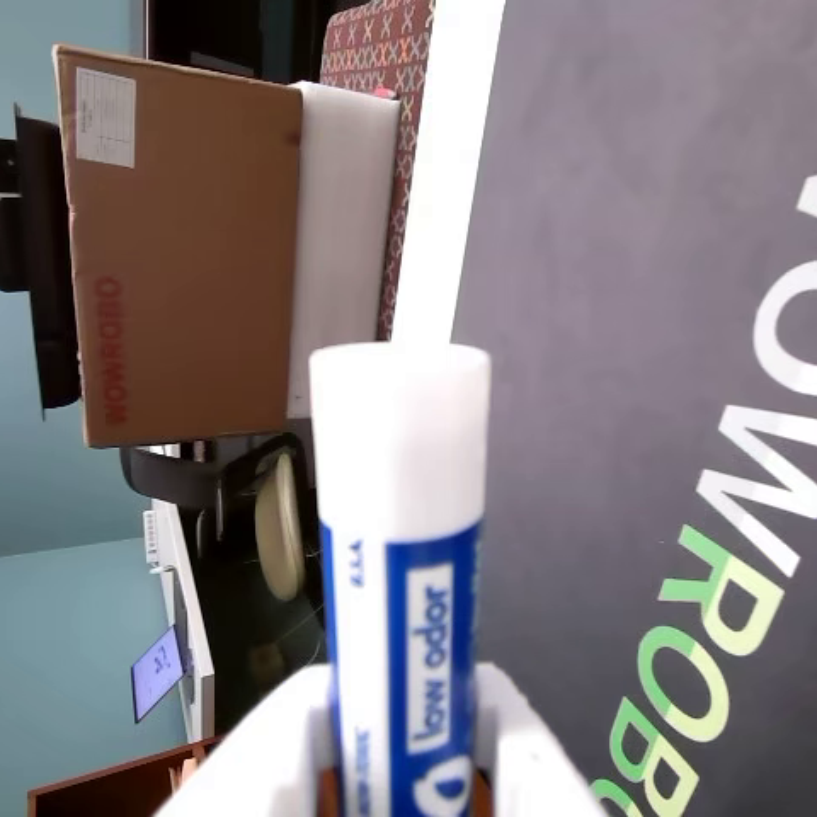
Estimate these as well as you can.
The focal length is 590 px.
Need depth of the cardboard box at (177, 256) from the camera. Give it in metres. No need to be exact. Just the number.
0.66
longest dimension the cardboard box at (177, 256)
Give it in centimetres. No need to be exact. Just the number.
41
